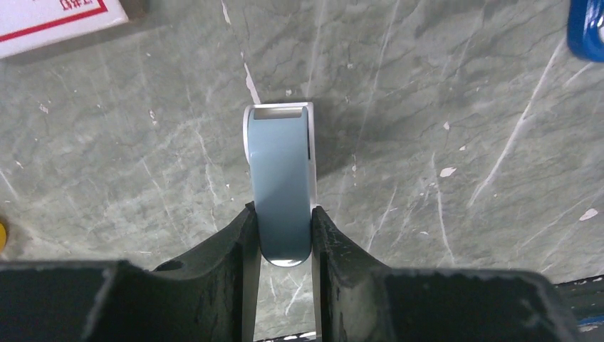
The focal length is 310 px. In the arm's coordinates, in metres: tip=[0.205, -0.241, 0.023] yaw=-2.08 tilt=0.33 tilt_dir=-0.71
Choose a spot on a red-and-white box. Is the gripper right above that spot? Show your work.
Red-and-white box: pixel (40, 23)
Going straight down, the gripper lands at: (288, 209)
Offset right in the picture ≈ -0.083 m
Offset up in the picture ≈ 0.082 m
Picture right, in the arm's axes = (cos(yaw), sin(yaw)) = (cos(-2.08), sin(-2.08)) = (-0.487, -0.873)
Picture up, in the arm's axes = (-sin(yaw), cos(yaw)) = (0.873, -0.487)
Move = offset right × picture right + offset up × picture up = -0.083 × (-0.487, -0.873) + 0.082 × (0.873, -0.487) = (0.112, 0.033) m
Target = tip + move = (0.205, -0.241) + (0.112, 0.033) = (0.317, -0.208) m
Distance to move = √(0.112² + 0.033²) = 0.117 m
Lined up (within 0.02 m)? 0.117 ≥ 0.02, so no
